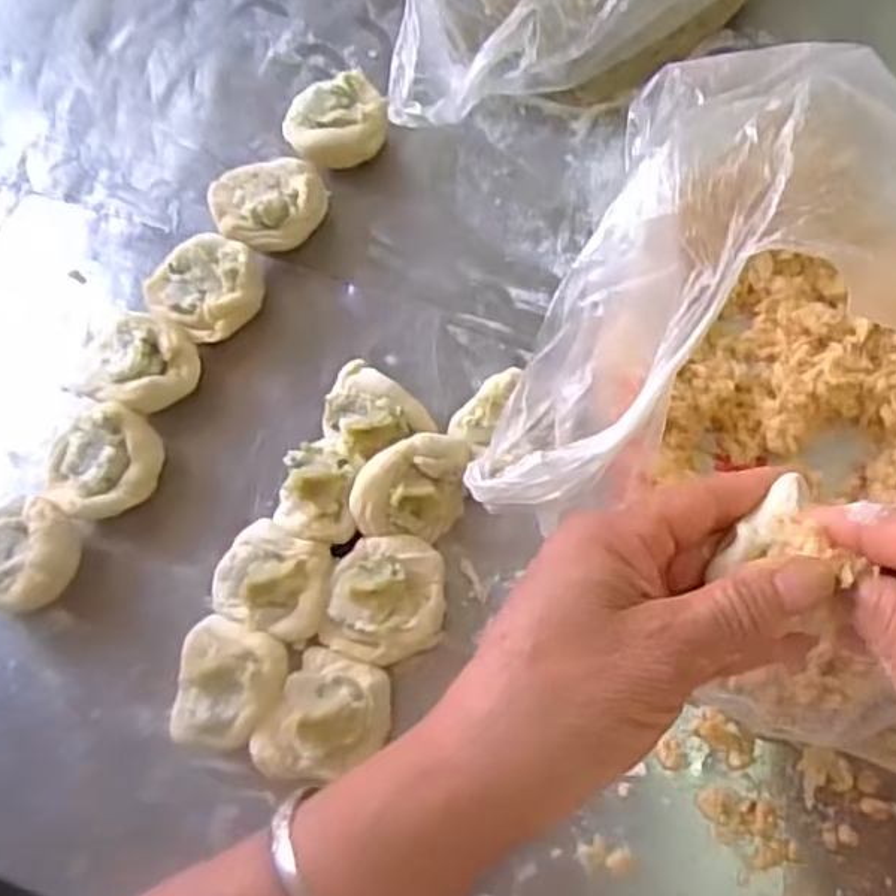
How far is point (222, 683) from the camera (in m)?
0.337
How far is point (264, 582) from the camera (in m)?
0.352
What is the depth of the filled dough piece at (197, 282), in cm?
41.2
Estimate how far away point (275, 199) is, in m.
0.413
